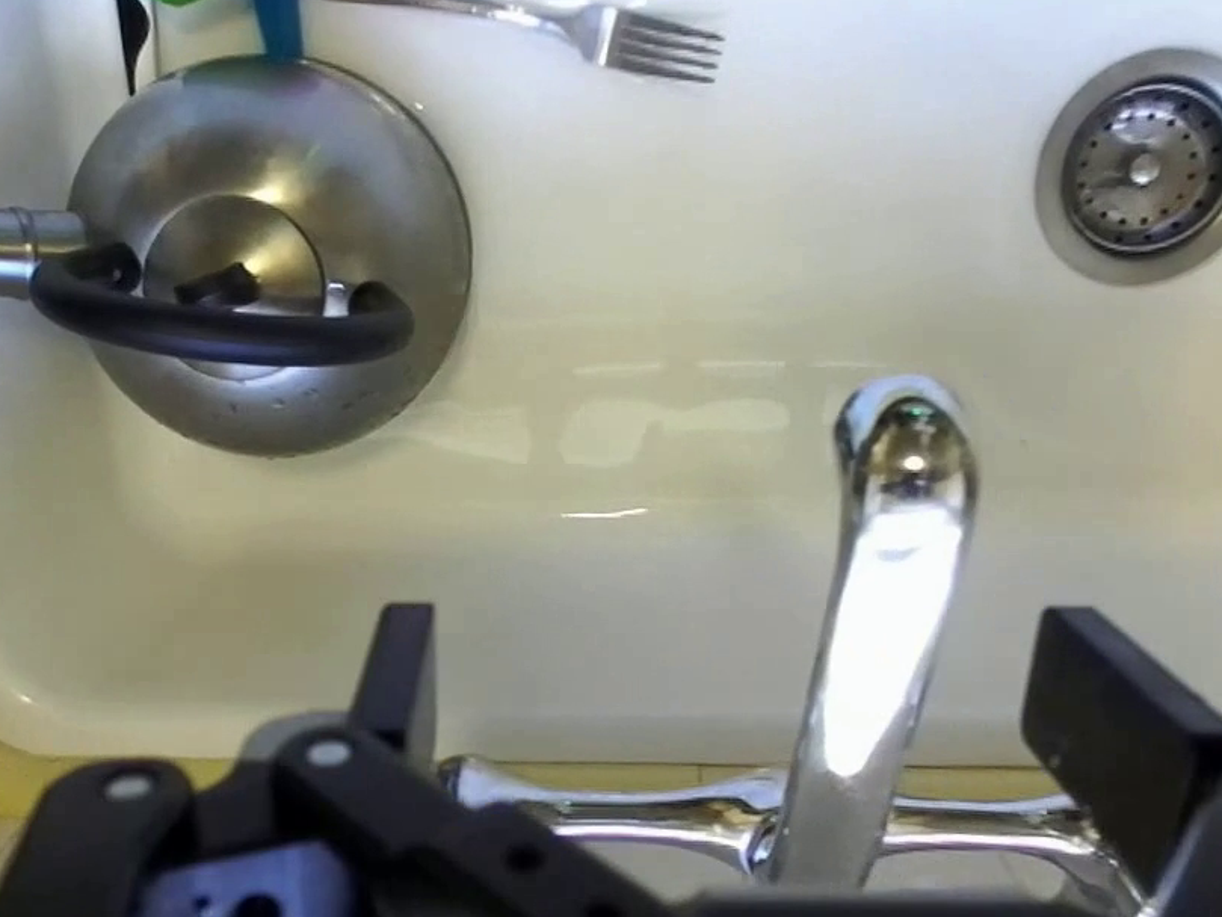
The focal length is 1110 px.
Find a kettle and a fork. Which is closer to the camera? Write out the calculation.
Kettle: at (253, 254), depth ≈ 45.1 cm
Fork: at (636, 43), depth ≈ 54.2 cm
Compare the depths: 45.1 < 54.2
Closer to the camera: kettle
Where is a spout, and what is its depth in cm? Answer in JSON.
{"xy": [905, 458], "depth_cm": 23.0}
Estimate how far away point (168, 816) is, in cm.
10.4
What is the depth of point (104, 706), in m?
0.529
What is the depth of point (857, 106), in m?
0.551
